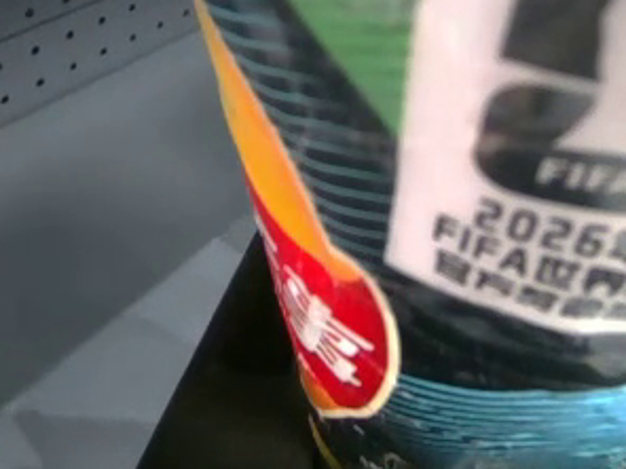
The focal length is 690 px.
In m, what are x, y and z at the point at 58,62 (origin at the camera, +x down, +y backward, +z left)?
(-0.105, -0.432, 0.152)

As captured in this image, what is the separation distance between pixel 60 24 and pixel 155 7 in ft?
0.256

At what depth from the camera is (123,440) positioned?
0.318 m

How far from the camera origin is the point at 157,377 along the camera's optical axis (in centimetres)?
34.0

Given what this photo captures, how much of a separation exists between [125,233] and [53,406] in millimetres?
104

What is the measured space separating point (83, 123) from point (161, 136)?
0.153 feet

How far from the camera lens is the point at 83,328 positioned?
351 millimetres

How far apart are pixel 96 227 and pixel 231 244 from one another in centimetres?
7.3

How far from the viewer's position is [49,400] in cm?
32.5

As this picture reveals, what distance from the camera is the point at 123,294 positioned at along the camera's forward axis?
367mm

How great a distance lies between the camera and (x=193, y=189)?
0.422 meters

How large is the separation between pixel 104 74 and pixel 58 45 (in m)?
0.047

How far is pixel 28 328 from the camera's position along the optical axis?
34.7 cm

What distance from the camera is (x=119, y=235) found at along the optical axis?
1.283ft

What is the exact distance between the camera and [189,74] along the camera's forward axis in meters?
0.489

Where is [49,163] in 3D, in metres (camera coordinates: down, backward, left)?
(-0.042, -0.416, 0.149)

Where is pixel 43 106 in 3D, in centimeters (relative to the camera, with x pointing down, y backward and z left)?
(-7.9, -44.2, 16.3)
